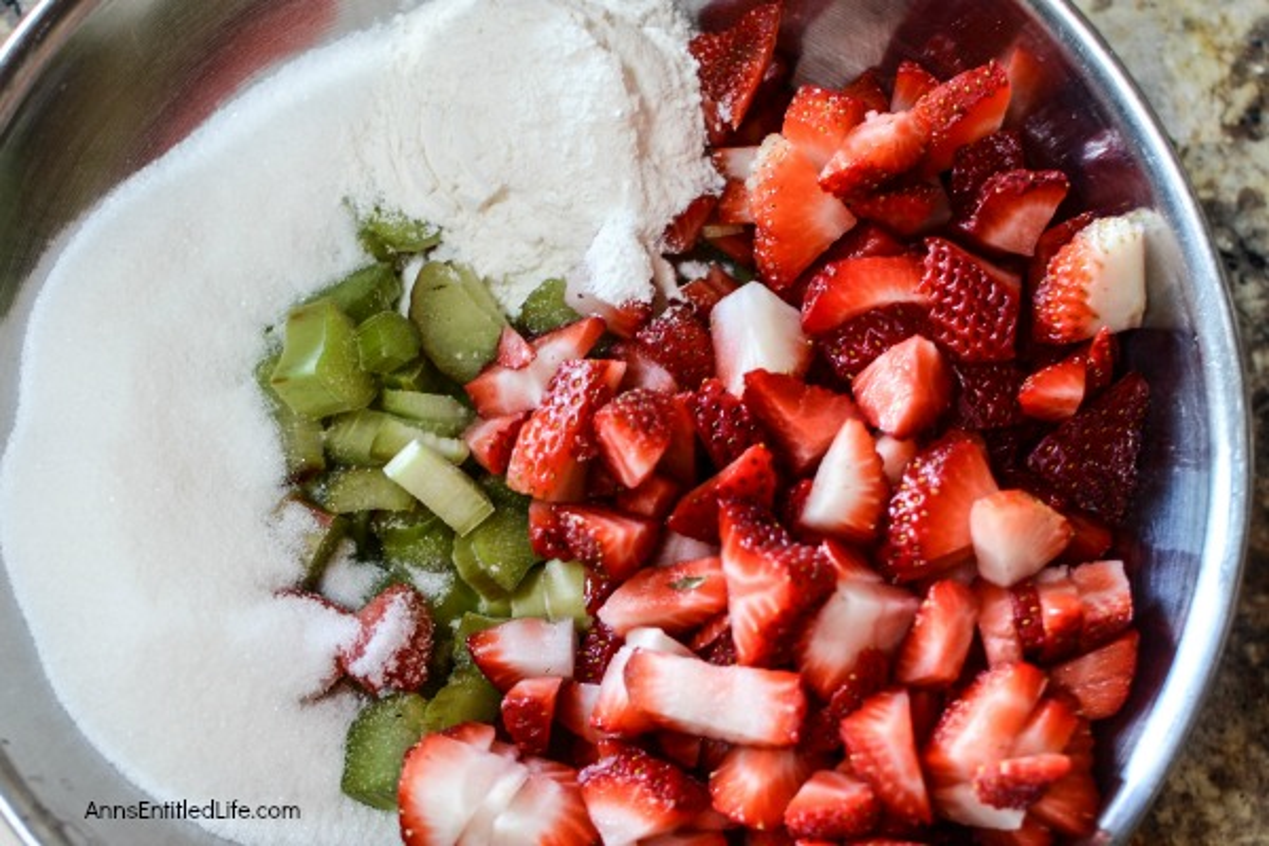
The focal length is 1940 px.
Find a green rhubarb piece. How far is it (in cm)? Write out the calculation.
Location: (453, 320)
Endpoints: (428, 263), (476, 373)
Size in the image = √((476 - 428)² + (373 - 263)²) = 120 px
True size ≈ 2.3 cm
Depth = focal length × true size / size in the image = 1940 × 2.3 / 120 = 37.2 cm
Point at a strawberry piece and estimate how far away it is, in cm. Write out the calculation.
Location: (718, 699)
Endpoints: (627, 679), (802, 718)
Size in the image = √((802 - 627)² + (718 - 679)²) = 179 px
True size ≈ 3.1 cm
Depth = focal length × true size / size in the image = 1940 × 3.1 / 179 = 33.6 cm
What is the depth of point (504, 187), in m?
0.37
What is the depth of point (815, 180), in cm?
35.7
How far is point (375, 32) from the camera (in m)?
0.37
